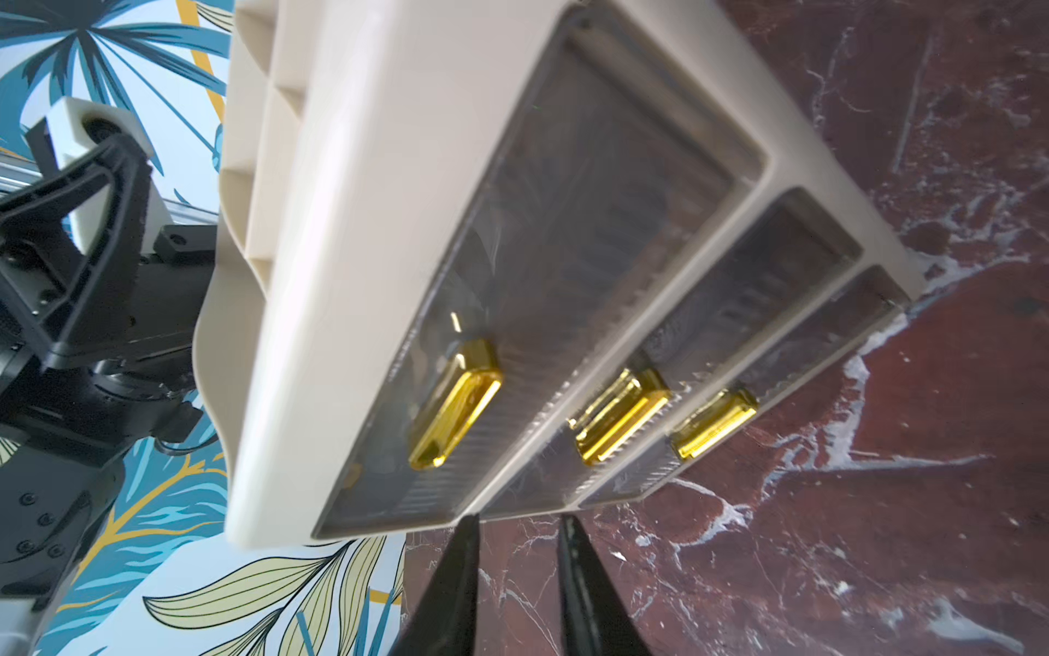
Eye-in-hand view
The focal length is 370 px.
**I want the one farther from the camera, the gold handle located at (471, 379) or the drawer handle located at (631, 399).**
It's the drawer handle.

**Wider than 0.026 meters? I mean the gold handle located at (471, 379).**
no

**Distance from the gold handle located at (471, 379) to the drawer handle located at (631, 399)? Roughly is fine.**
7 centimeters

